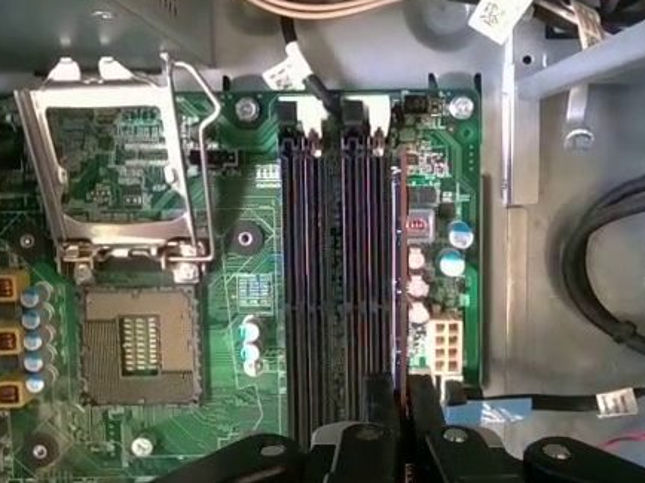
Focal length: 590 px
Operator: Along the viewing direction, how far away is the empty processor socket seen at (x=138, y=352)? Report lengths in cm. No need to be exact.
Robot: The empty processor socket seen at (x=138, y=352) sits about 21 cm away.
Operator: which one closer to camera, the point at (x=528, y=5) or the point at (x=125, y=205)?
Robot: The point at (x=528, y=5) is in front.
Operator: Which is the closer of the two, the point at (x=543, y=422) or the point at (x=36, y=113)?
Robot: The point at (x=36, y=113) is closest.
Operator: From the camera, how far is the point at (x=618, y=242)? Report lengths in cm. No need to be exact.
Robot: Depth: 21 cm.
